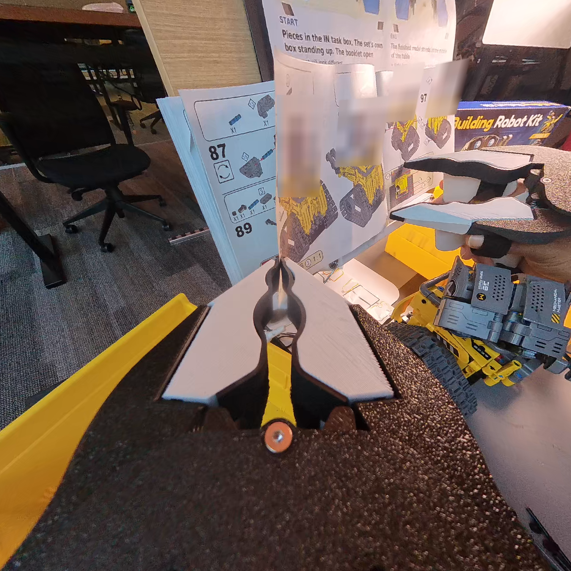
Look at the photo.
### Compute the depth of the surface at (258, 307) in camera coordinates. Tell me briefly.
Measured from the camera, the surface at (258, 307) is 9.6 cm away.

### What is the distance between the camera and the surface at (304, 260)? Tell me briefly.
The depth of the surface at (304, 260) is 17.7 cm.

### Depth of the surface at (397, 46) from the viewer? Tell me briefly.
Looking through the camera, the surface at (397, 46) is about 22.5 cm away.

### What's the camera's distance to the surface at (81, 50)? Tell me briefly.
From the viewpoint of this photo, the surface at (81, 50) is 88.2 cm away.

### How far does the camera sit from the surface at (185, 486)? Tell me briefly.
In camera coordinates, the surface at (185, 486) has a depth of 4.5 cm.

